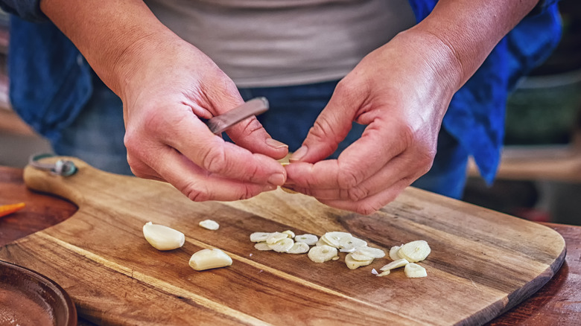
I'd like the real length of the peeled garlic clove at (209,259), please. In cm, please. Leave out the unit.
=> 2.8
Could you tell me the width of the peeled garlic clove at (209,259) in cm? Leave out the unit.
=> 1.3
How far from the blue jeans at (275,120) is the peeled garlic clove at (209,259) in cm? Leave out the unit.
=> 21.2
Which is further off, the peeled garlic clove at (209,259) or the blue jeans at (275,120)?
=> blue jeans
